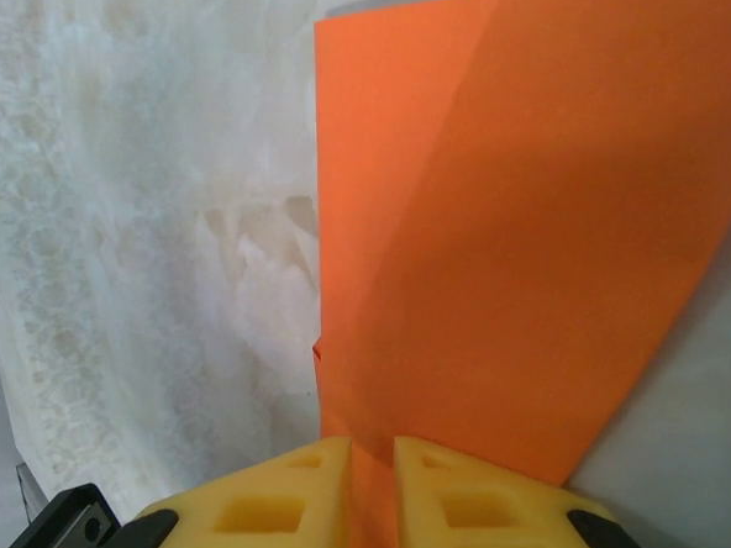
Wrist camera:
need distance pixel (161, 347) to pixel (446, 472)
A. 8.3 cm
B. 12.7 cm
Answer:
B
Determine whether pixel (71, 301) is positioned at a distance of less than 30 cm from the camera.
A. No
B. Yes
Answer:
B
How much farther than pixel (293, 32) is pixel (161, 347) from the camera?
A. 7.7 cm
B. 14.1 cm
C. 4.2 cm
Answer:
A
